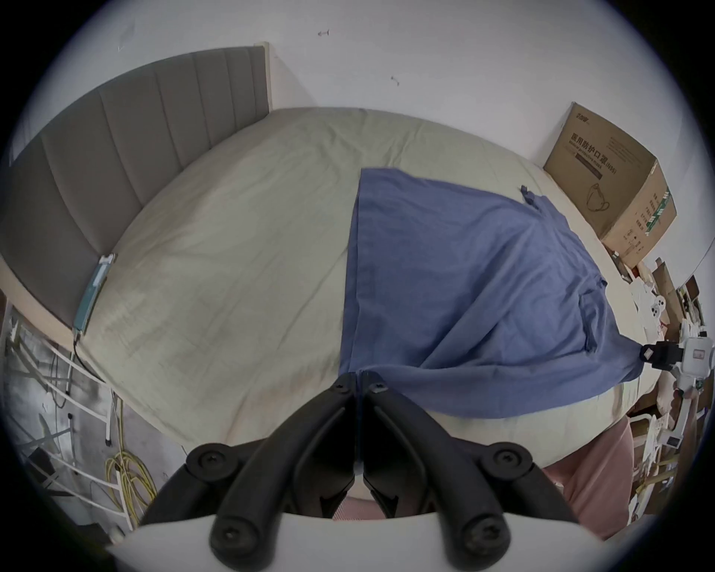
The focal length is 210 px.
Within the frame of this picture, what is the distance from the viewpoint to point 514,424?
0.151 m

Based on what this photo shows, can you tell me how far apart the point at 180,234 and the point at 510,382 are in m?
0.490

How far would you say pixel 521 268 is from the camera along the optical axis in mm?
260

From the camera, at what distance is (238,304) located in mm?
203

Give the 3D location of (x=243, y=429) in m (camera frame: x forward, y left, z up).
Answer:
(0.138, 0.098, -0.122)

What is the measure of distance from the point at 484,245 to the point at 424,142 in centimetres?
42.8

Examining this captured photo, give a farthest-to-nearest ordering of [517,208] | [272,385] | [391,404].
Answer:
1. [517,208]
2. [272,385]
3. [391,404]

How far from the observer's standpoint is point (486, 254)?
0.278 metres

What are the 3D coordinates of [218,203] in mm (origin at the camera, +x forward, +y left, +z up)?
(296, 240, 145)

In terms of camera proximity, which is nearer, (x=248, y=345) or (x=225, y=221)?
(x=248, y=345)

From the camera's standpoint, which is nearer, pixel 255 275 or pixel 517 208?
pixel 255 275

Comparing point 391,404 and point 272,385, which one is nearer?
point 391,404

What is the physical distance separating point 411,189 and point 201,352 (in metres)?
0.390

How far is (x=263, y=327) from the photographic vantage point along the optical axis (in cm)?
19.2

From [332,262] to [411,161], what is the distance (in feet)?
1.147

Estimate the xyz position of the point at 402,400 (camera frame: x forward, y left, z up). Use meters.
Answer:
(0.078, -0.018, -0.047)

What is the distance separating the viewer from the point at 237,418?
142 millimetres

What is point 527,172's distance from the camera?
58.4cm

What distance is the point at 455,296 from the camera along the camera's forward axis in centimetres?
23.2

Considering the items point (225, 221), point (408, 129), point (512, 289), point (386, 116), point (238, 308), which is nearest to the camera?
point (238, 308)

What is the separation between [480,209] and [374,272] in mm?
271

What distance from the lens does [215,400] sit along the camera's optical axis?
5.78 inches

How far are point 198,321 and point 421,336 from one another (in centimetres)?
23.7
